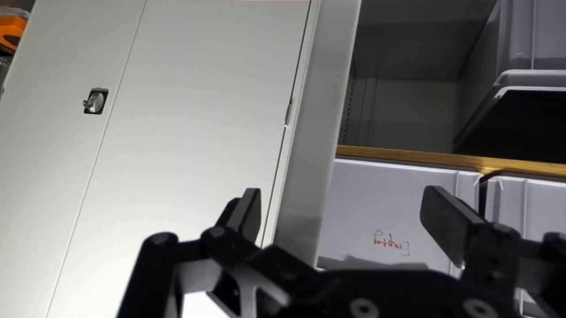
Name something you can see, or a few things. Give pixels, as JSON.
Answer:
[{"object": "smooth grey strip", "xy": [314, 167]}]

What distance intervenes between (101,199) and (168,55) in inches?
19.89

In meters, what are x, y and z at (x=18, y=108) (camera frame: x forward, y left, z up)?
(1.184, 1.014, 0.197)

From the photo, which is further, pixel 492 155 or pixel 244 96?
pixel 492 155

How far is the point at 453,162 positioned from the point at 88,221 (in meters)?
1.025

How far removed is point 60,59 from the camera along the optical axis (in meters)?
1.172

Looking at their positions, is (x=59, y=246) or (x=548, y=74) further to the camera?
(x=59, y=246)

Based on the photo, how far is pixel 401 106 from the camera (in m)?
1.338

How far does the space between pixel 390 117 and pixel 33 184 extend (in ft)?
4.604

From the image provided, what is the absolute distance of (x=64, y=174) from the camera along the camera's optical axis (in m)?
1.015

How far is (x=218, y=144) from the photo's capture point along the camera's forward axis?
848 millimetres

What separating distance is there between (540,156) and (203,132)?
107.8cm

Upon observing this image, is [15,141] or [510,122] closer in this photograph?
[510,122]

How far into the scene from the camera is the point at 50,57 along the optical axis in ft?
3.926

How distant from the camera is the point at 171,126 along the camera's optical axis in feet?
3.007

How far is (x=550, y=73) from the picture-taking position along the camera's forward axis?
0.679 meters

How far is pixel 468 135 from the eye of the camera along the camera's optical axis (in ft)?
3.360

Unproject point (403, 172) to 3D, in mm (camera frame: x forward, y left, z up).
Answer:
(674, -279, -31)
